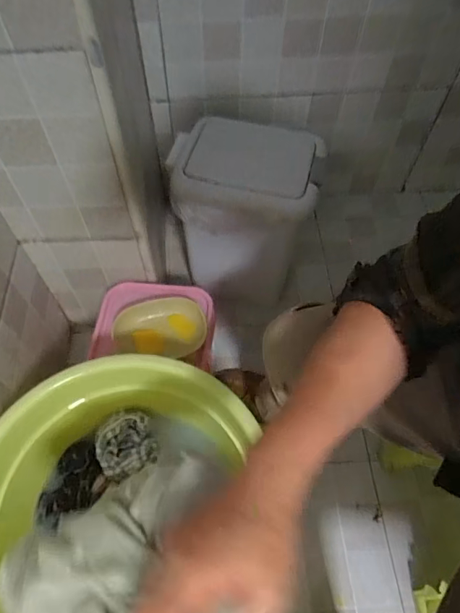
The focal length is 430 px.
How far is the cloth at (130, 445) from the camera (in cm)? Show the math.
Opposite edges: (120, 411), (120, 481)
Real size ~ 10.2 cm
Size in the image = 481 - 411 = 70 px
Depth = focal length * real size / size in the image = 430 * 10.2 / 70 = 62.7 cm
